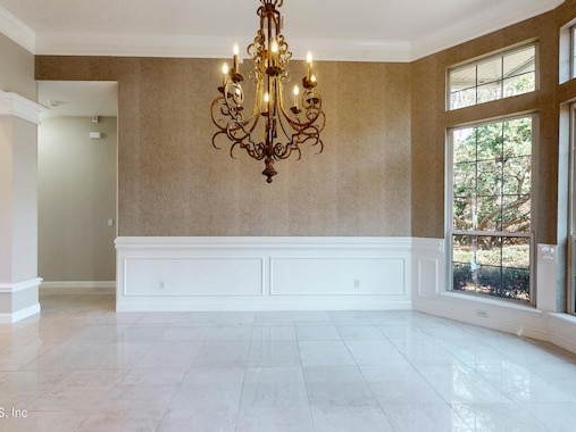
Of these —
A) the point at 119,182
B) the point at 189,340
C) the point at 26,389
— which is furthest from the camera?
the point at 119,182

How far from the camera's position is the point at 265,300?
177 inches

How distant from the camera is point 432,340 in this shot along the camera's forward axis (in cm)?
349

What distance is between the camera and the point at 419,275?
4.52 meters

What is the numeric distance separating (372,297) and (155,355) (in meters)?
2.75

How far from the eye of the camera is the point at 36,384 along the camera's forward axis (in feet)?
8.25

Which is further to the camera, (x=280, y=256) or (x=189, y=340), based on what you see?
(x=280, y=256)

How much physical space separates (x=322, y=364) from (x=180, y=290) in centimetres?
230

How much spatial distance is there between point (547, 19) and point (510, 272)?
8.60ft

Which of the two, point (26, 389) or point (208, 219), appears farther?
point (208, 219)

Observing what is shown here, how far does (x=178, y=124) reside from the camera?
442 cm

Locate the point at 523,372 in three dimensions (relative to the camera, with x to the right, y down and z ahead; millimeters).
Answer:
(1875, 1247, 2812)

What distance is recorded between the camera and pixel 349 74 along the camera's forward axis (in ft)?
14.9

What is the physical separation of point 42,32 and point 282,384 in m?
4.90

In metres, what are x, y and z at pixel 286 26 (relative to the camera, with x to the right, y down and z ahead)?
(-0.02, -2.25, 4.13)

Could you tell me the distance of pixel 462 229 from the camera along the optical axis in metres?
4.19

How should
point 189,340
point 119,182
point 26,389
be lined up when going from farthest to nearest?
1. point 119,182
2. point 189,340
3. point 26,389

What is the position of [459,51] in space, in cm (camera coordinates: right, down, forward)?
(204, -195, 417)

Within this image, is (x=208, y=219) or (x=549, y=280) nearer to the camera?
(x=549, y=280)

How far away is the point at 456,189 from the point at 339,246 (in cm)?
157

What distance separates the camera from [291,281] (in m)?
4.54

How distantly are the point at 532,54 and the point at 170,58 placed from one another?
164 inches

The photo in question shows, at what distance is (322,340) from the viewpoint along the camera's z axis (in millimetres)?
3461
